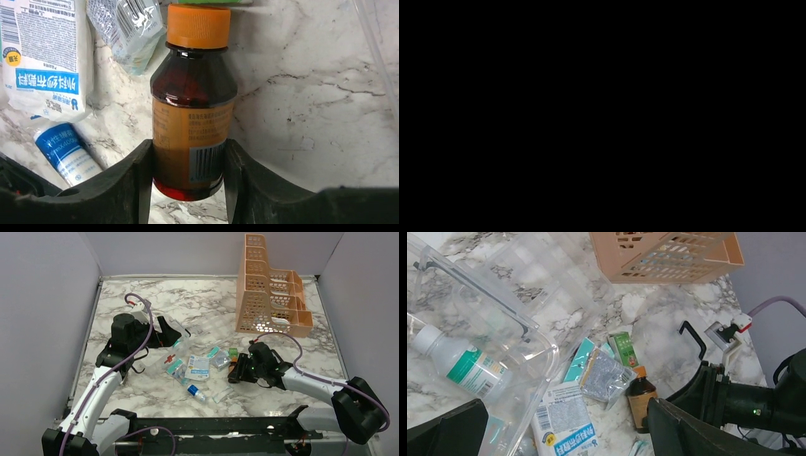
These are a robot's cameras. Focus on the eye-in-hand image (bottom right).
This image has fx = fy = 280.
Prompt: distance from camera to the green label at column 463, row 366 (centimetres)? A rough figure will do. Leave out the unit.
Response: 28

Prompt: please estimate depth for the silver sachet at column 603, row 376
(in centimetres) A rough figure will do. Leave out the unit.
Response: 40

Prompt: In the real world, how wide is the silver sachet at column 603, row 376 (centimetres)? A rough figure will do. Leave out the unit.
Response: 6

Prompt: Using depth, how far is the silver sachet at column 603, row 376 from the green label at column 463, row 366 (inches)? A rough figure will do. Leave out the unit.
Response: 8

